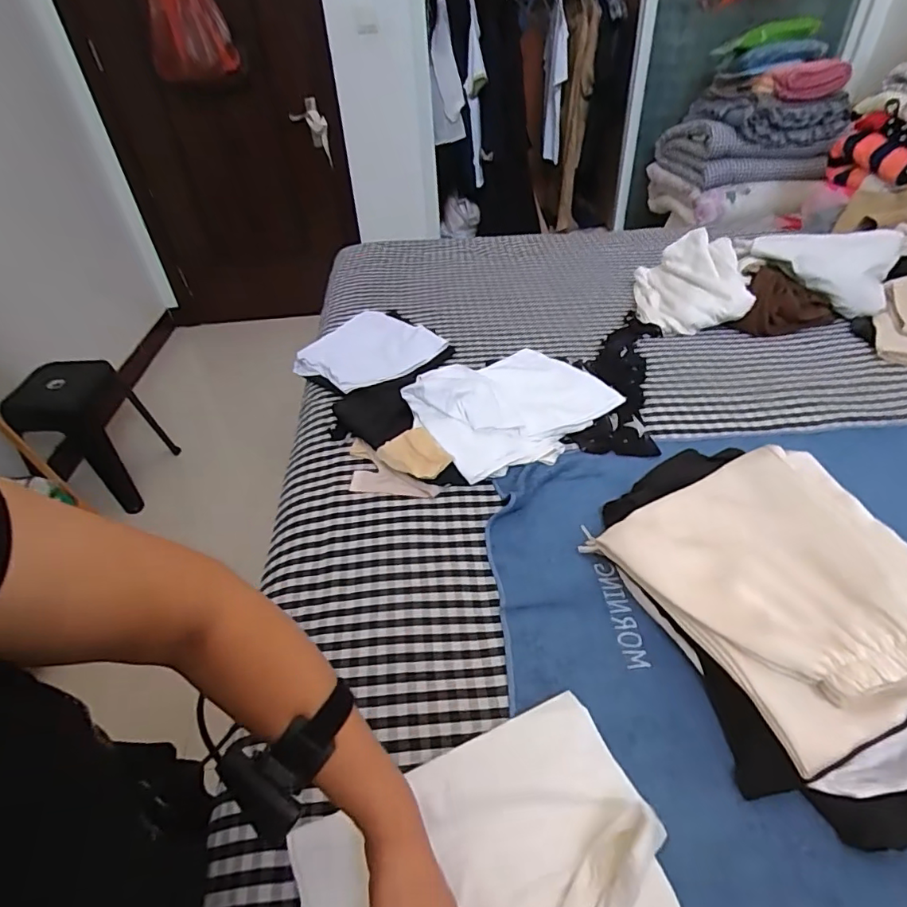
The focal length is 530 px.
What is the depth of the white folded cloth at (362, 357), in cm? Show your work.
Endpoints: (294, 370), (448, 345)
Actual size ≈ 34.1 cm
Apparent size = sqrt((448 - 294)^2 + (370 - 345)^2) = 156 px
Depth = focal length * actual size / apparent size = 530 * 34.1 / 156 = 115.9 cm
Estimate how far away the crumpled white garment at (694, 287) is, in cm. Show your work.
Endpoints: (635, 307), (739, 265)
Actual size ≈ 27.0 cm
Apparent size = sqrt((739 - 635)^2 + (307 - 265)^2) = 112 px
Depth = focal length * actual size / apparent size = 530 * 27.0 / 112 = 127.8 cm
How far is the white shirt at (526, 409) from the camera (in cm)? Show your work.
Endpoints: (430, 435), (605, 383)
Actual size ≈ 32.6 cm
Apparent size = sqrt((605 - 430)^2 + (435 - 383)^2) = 183 px
Depth = focal length * actual size / apparent size = 530 * 32.6 / 183 = 94.4 cm
